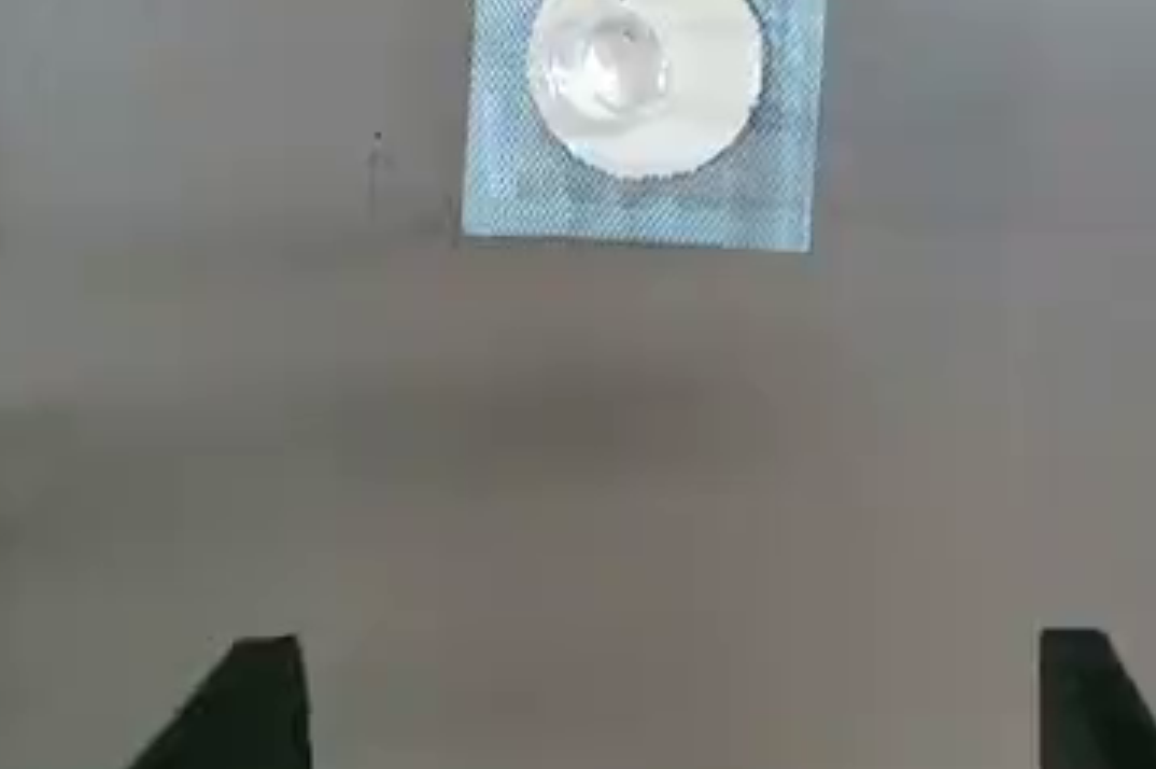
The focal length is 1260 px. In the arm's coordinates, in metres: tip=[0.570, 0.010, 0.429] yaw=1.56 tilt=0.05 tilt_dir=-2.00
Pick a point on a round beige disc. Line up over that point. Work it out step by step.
Round beige disc: at (644, 53)
Going straight down, the gripper lands at: (779, 232)
Offset right in the image ~ -0.043 m
Offset up in the image ~ 0.080 m
Image right, in the arm's axes = (cos(yaw), sin(yaw)) = (cos(1.56), sin(1.56)) = (0.011, 1.000)
Image up, in the arm's axes = (-sin(yaw), cos(yaw)) = (-1.000, 0.011)
Move = offset right * image right + offset up * image up = -0.043 * (0.011, 1.000) + 0.080 * (-1.000, 0.011) = (-0.080, -0.042) m
New position = tip + move = (0.570, 0.010) + (-0.080, -0.042) = (0.490, -0.032) m
Length of the move = sqrt((-0.080)**2 + (-0.042)**2) = 0.090 m
Lined up before the move (within 0.02 m)? 0.090 >= 0.02, so no
